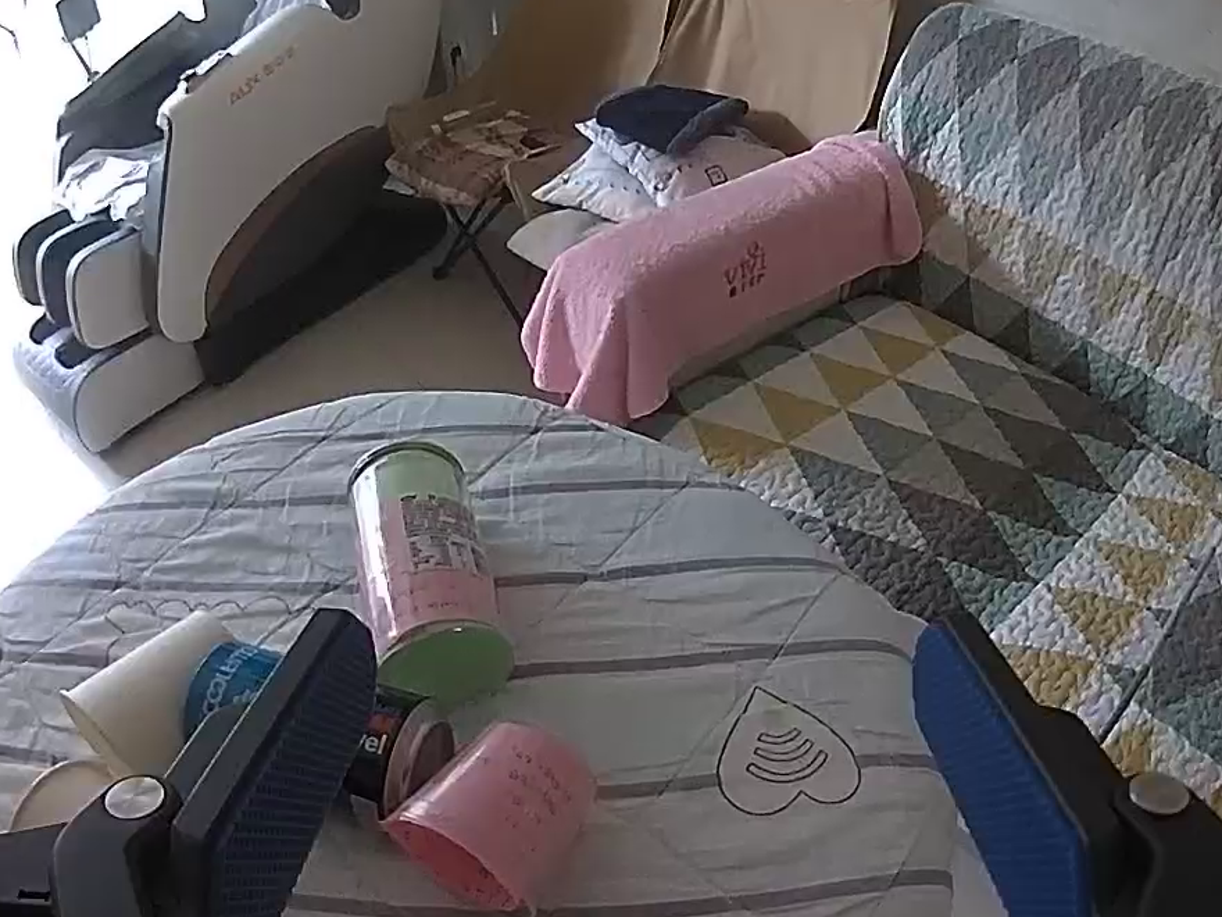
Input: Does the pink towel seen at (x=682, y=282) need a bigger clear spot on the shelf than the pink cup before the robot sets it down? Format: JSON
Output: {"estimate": "yes"}
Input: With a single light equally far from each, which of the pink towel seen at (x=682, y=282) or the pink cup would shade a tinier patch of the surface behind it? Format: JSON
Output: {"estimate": "the pink cup"}
